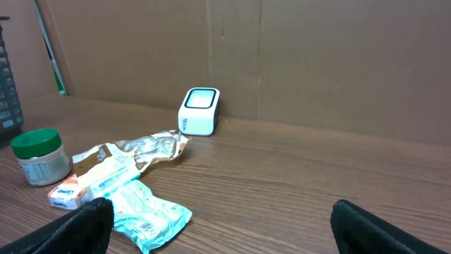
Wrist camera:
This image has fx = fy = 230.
Q1. Splitting the image with a vertical line between the green packet at (151, 218) and the green-lidded jar at (38, 148), is the green-lidded jar at (38, 148) in the right or left part?
A1. left

Q2. Dragging the mouse pointer from the green-lidded jar at (38, 148) to the green packet at (151, 218) in this image, which way would it move, left or right?
A2. right

